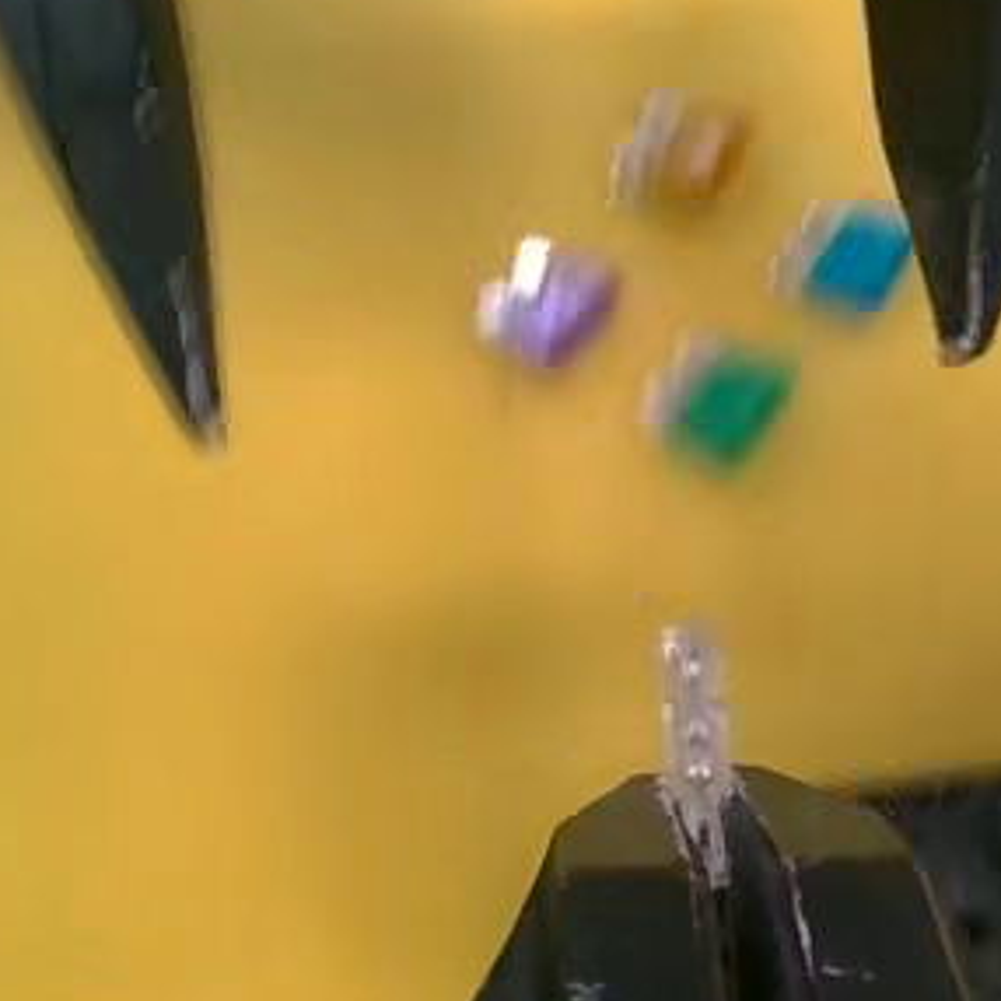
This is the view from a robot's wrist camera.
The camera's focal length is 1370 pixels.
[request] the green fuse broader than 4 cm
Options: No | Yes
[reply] No
